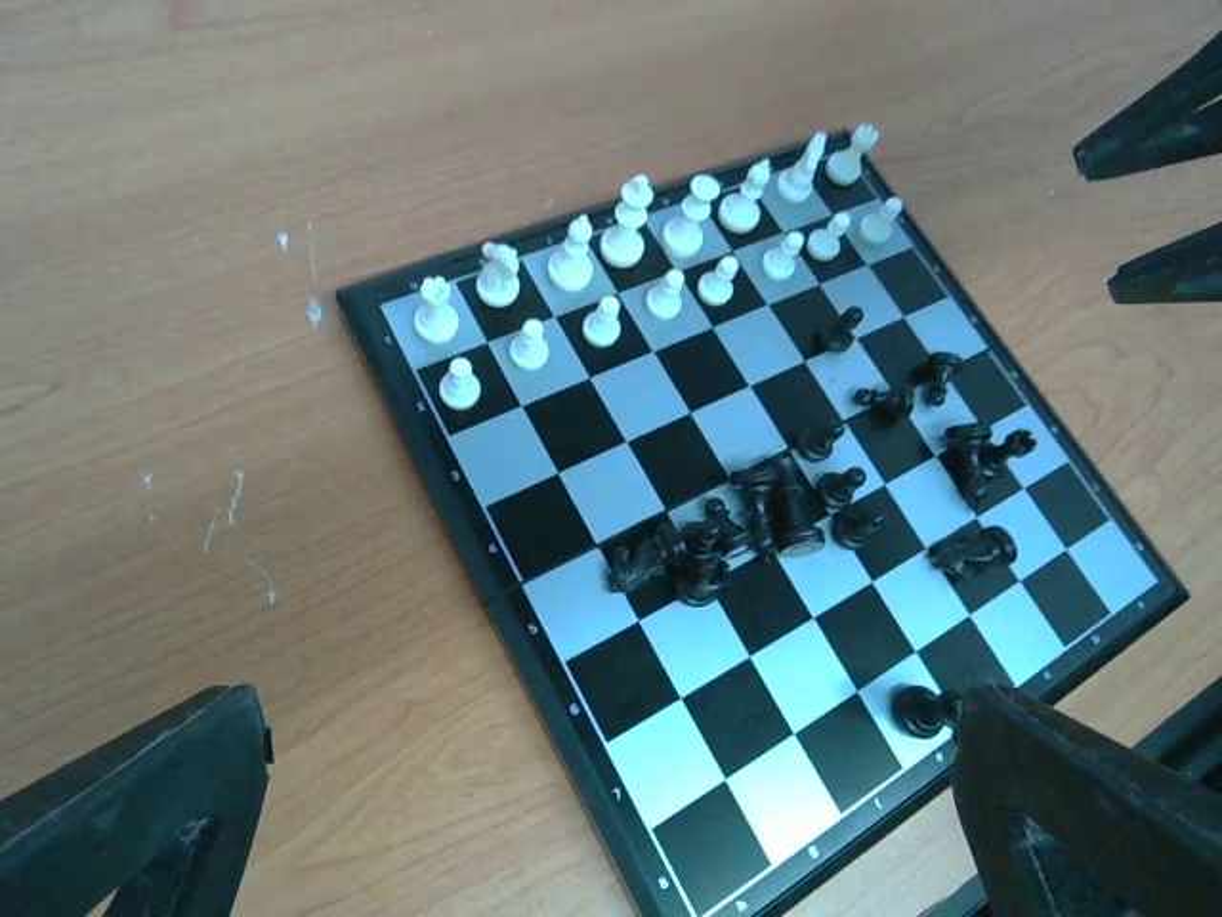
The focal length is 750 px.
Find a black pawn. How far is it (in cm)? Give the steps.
Location: (923, 711)
Edges: (926, 686), (926, 738)
Apparent span = 738 − 686 = 52 px
True span ≈ 1.9 cm
Depth = focal length × true span ÷ apparent span = 750 × 1.9 ÷ 52 = 27.4 cm
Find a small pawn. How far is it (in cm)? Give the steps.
Location: (783, 256)
Edges: (773, 280), (787, 234)
Apparent span = √((787 − 773)² + (280 − 234)²) = 48 px
True span ≈ 2.2 cm
Depth = focal length × true span ÷ apparent span = 750 × 2.2 ÷ 48 = 34.4 cm
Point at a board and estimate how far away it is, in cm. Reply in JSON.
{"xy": [736, 753], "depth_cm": 26.7}
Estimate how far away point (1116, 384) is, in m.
0.39
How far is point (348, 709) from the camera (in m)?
0.26
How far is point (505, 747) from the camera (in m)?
0.27
